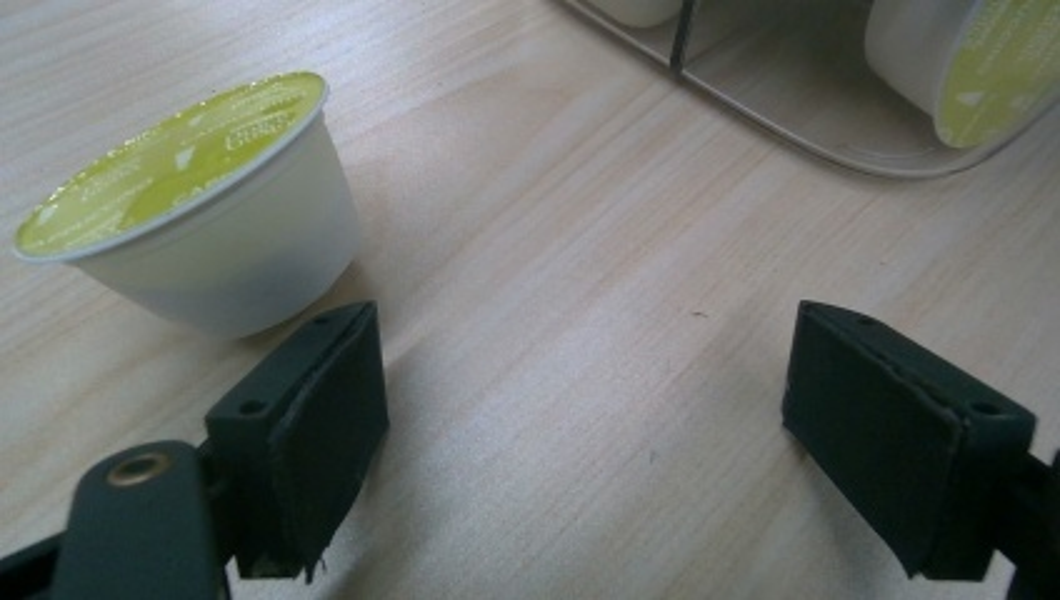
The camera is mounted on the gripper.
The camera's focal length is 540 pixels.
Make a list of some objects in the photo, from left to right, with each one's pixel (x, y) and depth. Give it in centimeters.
white plastic cup: [241, 256]; 8.9 cm
white plastic cup: [981, 71]; 11.2 cm

